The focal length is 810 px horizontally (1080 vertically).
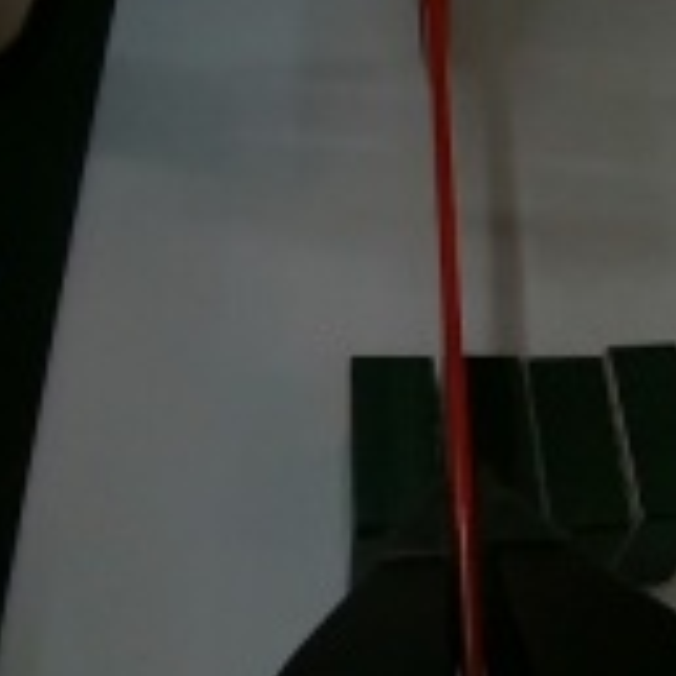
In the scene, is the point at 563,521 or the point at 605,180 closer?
the point at 563,521

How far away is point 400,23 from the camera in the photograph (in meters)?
0.298

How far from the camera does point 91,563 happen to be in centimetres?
21.2

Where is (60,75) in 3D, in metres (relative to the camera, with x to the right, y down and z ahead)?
(-0.091, -0.065, 0.286)

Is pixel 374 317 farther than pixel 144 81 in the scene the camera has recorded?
No

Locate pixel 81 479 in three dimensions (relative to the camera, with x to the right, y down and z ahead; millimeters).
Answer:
(-67, 28, 222)

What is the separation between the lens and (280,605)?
206mm

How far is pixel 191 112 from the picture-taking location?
279 mm

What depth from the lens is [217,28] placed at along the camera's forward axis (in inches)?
11.64

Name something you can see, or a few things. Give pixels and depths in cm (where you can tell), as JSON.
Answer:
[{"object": "white cutting board", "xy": [238, 311], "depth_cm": 24.5}, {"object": "red toy knife", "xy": [442, 206]}]

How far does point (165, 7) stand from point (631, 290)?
0.177 metres

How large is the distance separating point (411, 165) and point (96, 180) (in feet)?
0.326

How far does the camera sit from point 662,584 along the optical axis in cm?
20.3

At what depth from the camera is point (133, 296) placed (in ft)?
0.813

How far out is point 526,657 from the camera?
87mm

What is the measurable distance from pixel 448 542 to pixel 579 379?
0.091 metres

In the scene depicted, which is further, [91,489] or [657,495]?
[91,489]

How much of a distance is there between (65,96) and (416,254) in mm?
123
